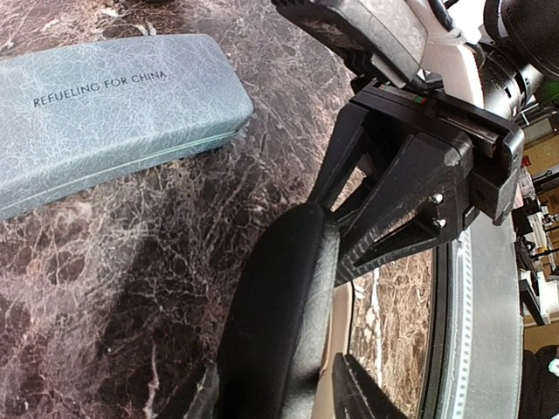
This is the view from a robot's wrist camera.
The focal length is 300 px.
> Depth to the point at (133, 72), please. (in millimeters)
About 123 mm
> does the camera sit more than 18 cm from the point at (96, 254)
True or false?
False
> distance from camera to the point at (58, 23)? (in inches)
About 5.4 in
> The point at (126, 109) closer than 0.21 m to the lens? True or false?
True
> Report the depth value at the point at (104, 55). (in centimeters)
About 11.6 cm
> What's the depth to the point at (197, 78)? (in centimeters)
About 14.4 cm
